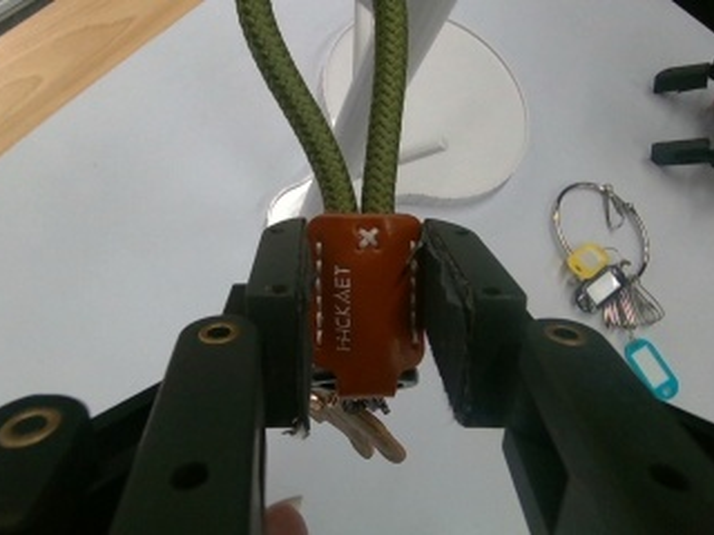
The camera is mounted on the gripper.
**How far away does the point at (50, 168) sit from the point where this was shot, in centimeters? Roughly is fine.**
29cm

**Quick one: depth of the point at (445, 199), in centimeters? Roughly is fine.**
35cm

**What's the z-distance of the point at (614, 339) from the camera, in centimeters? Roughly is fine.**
37cm

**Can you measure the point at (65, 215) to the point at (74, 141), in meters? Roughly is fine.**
0.05m

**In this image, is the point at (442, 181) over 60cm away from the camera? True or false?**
false

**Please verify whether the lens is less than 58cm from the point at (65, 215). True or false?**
true

